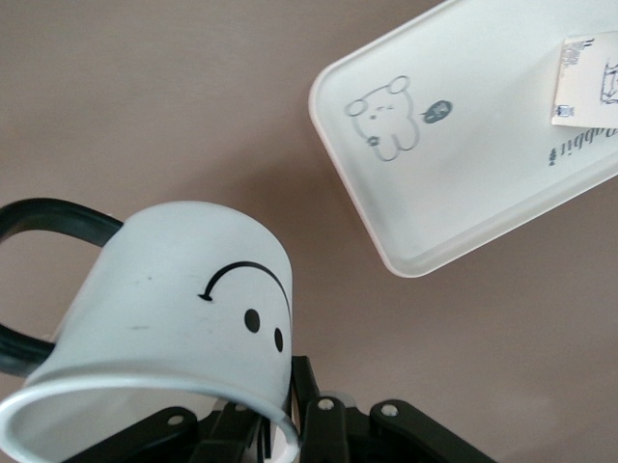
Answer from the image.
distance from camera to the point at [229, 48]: 11.7in
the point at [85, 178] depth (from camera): 12.5in
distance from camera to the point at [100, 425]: 5.7in
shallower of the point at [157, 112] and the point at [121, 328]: the point at [121, 328]
